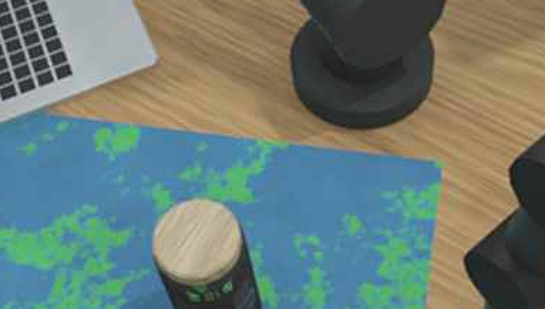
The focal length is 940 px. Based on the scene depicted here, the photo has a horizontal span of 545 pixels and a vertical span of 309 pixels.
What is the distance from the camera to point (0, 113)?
0.917 m

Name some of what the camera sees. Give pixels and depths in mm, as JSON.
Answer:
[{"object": "jar", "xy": [208, 274], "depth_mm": 664}]

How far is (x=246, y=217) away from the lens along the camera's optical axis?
2.762 feet

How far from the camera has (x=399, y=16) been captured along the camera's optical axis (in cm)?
77.3

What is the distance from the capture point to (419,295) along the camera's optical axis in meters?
0.786

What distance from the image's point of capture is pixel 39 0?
99.4 cm

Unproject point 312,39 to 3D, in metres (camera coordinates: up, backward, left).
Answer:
(0.111, -0.901, -0.039)

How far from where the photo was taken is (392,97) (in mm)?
855

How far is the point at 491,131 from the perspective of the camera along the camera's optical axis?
86.6 centimetres

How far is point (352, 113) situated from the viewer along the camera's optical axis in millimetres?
856
